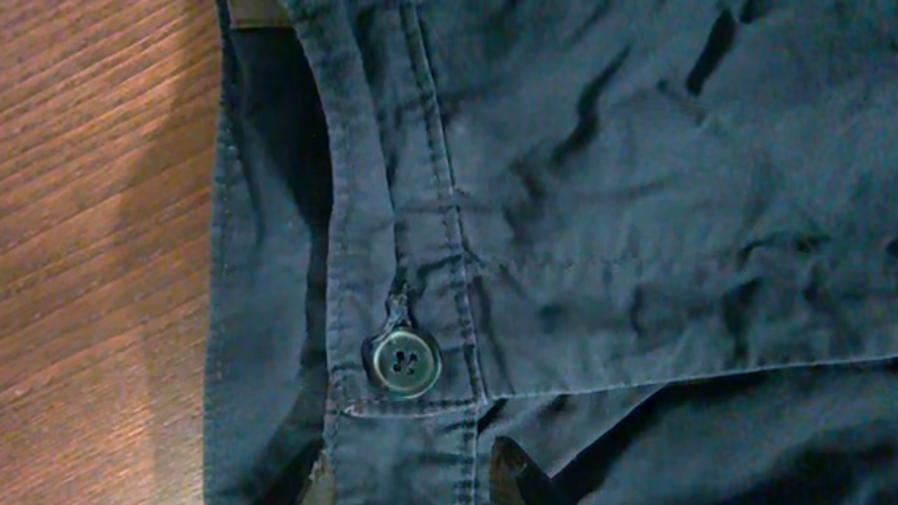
How far are the gripper fingertips from the fabric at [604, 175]?
Answer: 8.8 cm.
